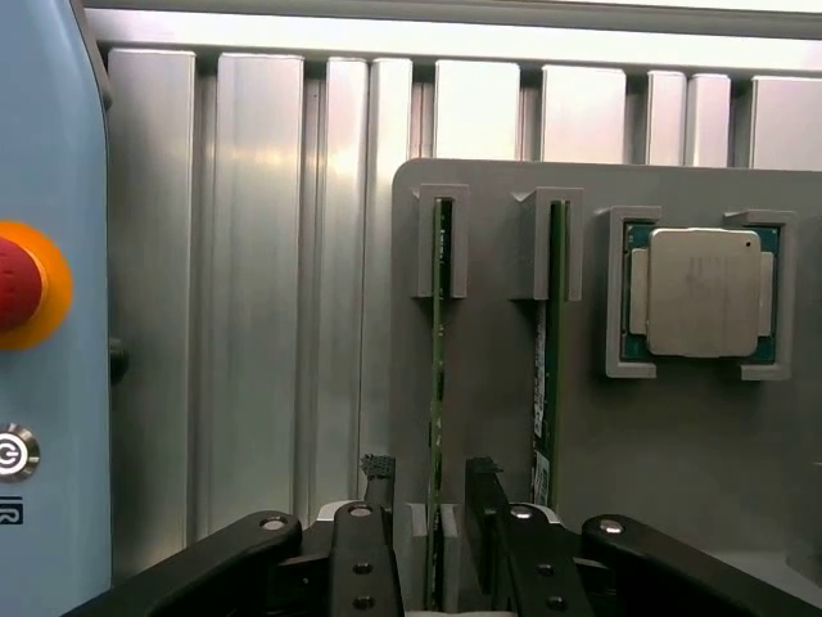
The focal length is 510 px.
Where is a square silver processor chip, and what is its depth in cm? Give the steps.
Pixel: (703, 270)
Opposite edges: (703, 229), (703, 356)
Apparent span = 356 - 229 = 127 px
Real span: about 4.3 cm
Distance = focal length * real span / apparent span = 510 * 4.3 / 127 = 17.3 cm
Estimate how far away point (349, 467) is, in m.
0.189
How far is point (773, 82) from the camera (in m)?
0.188
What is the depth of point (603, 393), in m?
0.182
